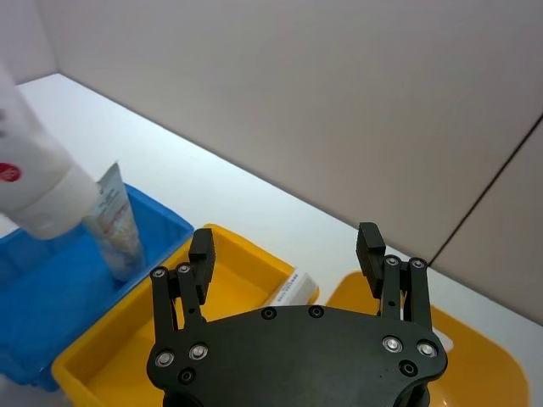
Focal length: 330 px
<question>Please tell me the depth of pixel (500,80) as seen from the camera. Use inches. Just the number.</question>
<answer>13.9</answer>
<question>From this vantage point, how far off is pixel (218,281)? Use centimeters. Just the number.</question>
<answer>47.2</answer>
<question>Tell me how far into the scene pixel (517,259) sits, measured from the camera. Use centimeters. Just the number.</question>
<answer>45.9</answer>
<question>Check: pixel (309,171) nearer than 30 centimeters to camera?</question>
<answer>no</answer>
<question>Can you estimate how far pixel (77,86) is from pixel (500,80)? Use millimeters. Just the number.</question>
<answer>833</answer>
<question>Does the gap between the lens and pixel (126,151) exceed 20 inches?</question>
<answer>yes</answer>
